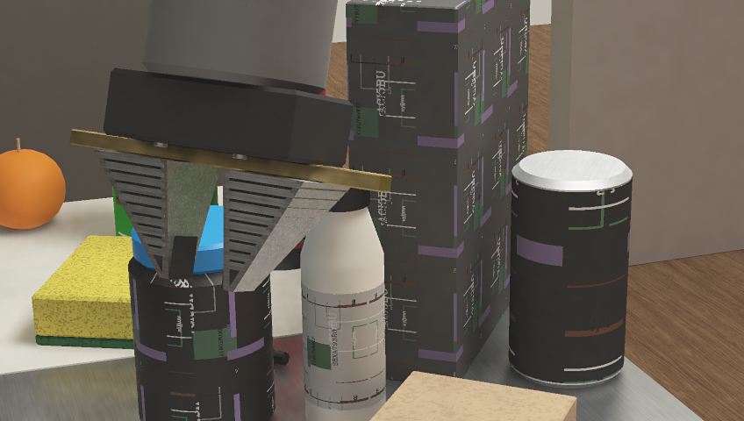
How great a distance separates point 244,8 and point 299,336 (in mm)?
414

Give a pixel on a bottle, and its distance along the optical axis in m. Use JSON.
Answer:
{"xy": [343, 314], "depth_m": 0.738}

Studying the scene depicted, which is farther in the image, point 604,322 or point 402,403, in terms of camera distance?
point 604,322

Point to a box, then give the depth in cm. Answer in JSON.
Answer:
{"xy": [441, 165], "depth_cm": 77.2}

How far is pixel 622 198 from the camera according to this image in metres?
0.781

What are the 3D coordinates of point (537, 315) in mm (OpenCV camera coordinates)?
(91, 58, 799)

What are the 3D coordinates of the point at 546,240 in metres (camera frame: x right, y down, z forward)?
(0.094, 0.016, 0.782)

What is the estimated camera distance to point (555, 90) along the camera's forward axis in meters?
3.209

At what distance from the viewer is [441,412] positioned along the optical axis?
0.730 m

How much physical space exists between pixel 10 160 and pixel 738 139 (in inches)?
99.50

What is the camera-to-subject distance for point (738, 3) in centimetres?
321.1

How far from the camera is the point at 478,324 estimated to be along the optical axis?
0.848 metres

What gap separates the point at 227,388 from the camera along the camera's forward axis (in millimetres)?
740

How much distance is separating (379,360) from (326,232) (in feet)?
0.253

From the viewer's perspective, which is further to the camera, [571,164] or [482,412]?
[571,164]

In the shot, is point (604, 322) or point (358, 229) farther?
point (604, 322)

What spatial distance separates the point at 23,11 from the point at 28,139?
12.0 cm

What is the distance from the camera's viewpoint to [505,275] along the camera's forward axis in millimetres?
907

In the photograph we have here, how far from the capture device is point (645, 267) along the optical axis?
3.324 meters
